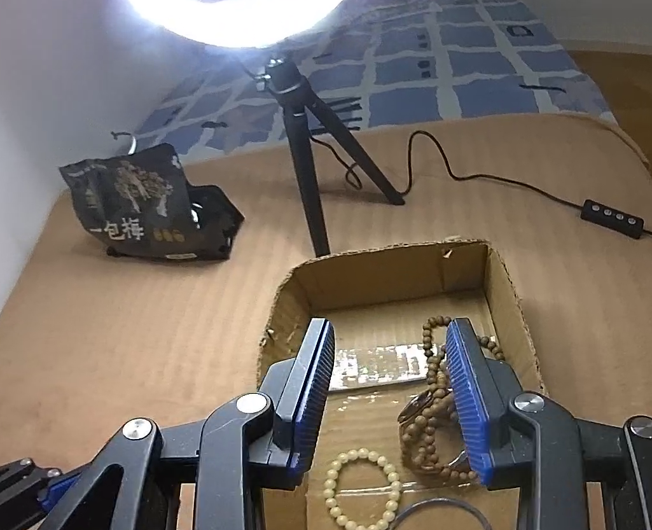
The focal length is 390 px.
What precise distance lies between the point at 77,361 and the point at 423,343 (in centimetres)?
40.5

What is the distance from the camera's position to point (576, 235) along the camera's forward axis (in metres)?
0.324

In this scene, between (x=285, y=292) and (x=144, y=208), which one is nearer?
(x=285, y=292)

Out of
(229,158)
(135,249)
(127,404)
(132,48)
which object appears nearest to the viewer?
(127,404)

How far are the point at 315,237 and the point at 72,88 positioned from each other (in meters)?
0.712

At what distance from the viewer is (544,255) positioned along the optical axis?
322 mm

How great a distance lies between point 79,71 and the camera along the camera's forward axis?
2.191 ft

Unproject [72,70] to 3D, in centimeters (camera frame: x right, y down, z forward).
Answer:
(-58.0, -39.4, 64.8)

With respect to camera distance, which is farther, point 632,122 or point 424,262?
point 632,122

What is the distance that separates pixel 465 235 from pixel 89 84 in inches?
33.55

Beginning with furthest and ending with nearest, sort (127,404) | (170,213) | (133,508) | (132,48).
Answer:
(132,48)
(170,213)
(127,404)
(133,508)

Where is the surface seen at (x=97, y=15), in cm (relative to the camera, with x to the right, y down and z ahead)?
(-57.6, -55.5, 67.0)

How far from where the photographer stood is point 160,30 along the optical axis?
89.8 centimetres

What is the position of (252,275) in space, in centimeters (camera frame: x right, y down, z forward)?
(-7.9, 1.2, 41.2)

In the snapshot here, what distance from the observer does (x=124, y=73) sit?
80.4cm

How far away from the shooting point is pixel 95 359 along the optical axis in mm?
399

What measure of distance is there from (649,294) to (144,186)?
0.520m

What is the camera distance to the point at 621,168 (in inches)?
14.11

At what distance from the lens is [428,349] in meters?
0.292

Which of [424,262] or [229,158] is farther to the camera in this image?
[229,158]

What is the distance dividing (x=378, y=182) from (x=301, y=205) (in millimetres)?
106

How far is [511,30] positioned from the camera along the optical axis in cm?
71.4

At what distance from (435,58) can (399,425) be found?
68.8cm
